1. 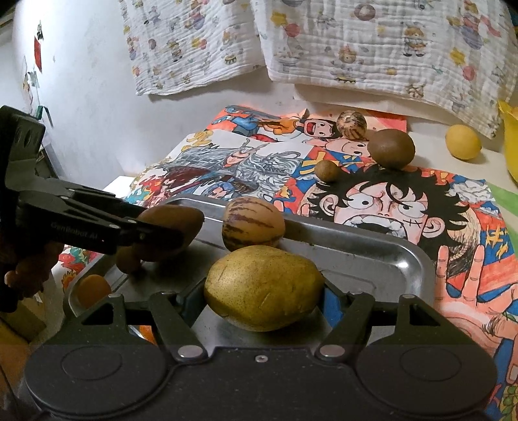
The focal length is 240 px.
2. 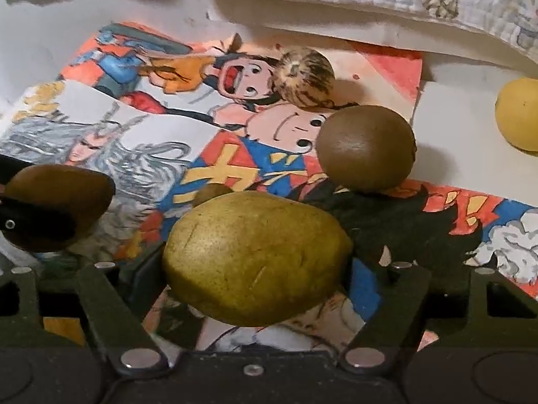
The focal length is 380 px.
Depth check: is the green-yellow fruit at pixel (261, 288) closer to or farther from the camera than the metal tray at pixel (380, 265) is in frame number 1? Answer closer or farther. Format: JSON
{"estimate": "closer"}

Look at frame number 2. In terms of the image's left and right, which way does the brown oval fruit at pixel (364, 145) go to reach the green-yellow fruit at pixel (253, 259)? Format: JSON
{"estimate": "left"}

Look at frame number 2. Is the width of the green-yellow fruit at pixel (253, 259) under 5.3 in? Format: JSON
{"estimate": true}

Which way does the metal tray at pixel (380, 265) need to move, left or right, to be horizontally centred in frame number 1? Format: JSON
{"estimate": "left"}

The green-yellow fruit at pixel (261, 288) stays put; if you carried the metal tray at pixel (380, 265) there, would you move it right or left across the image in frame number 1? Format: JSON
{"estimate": "left"}

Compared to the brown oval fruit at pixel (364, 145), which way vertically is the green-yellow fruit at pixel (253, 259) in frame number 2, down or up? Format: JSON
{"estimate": "down"}

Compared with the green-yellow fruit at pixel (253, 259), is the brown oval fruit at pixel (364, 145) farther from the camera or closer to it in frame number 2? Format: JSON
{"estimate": "farther"}

